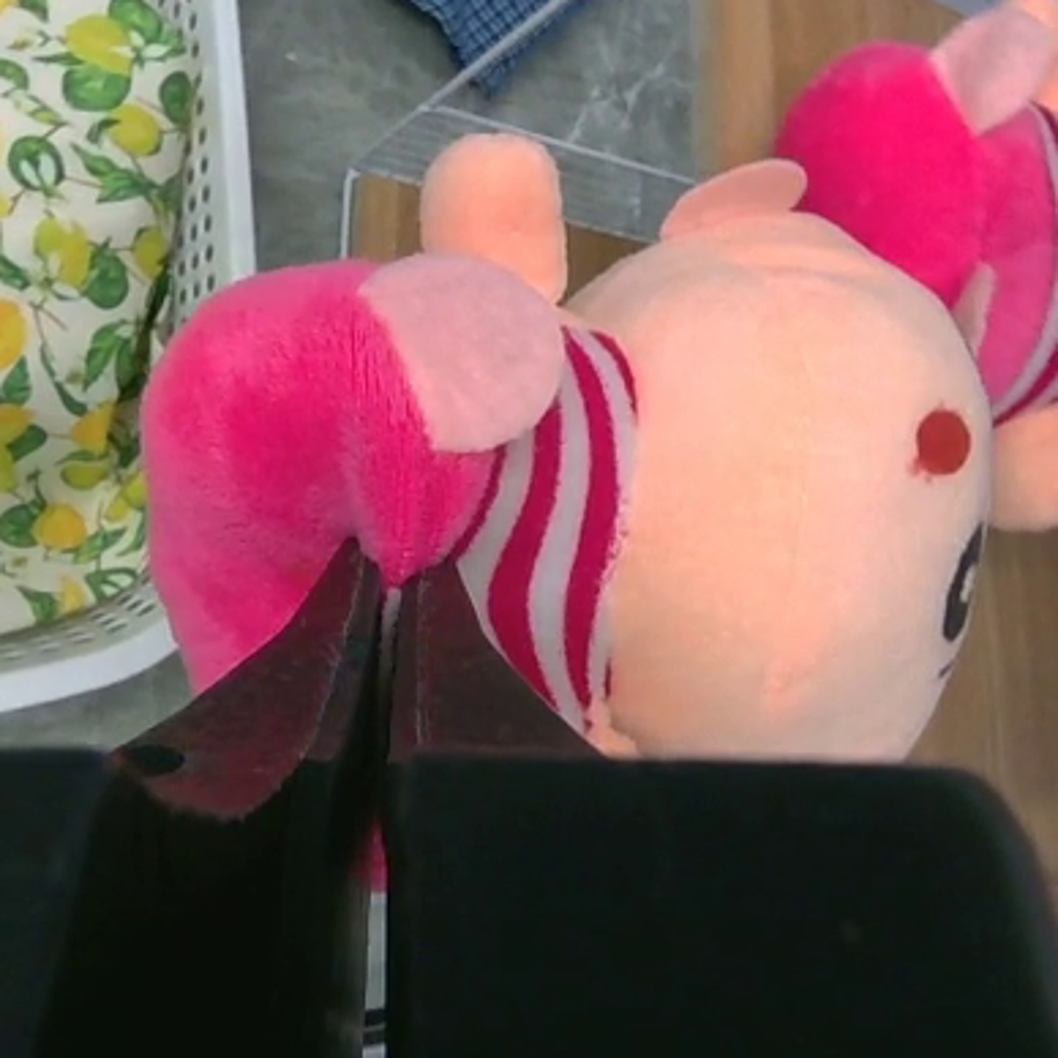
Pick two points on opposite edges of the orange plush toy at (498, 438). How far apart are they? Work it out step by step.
Real size ~ 13.2 cm
Endpoints: (146, 405), (985, 484)
Apparent size = sqrt((985 - 146)**2 + (484 - 405)**2) = 843 px
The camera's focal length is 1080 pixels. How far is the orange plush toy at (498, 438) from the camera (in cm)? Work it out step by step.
Distance = focal length * real size / apparent size = 1080 * 13.2 / 843 = 16.9 cm
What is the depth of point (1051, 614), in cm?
32.4
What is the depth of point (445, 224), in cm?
16.9
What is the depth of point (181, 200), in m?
0.421
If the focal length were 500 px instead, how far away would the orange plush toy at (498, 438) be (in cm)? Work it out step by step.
Distance = focal length * real size / apparent size = 500 * 13.2 / 843 = 7.8 cm
